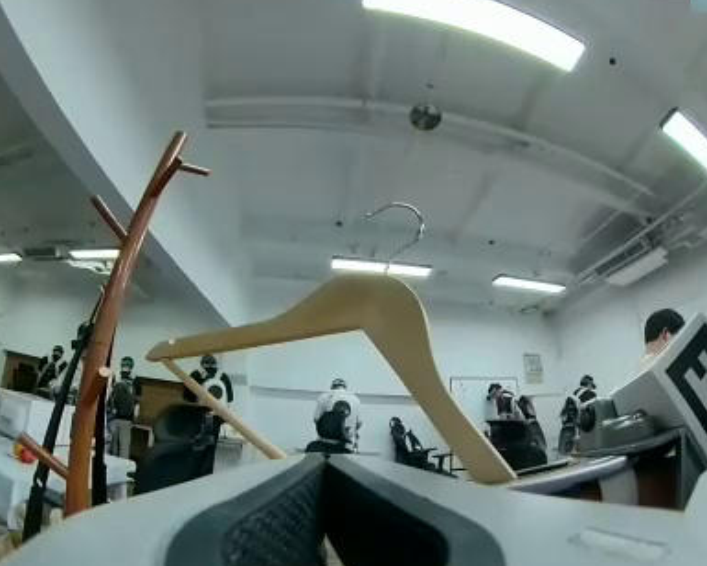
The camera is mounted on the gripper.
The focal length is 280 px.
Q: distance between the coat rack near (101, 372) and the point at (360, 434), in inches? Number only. 154.9
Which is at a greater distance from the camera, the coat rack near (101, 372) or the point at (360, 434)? point at (360, 434)
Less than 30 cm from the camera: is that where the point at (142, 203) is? nope
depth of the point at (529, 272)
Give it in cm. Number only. 382.5
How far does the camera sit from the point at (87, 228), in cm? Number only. 312.6
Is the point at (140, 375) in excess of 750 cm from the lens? nope
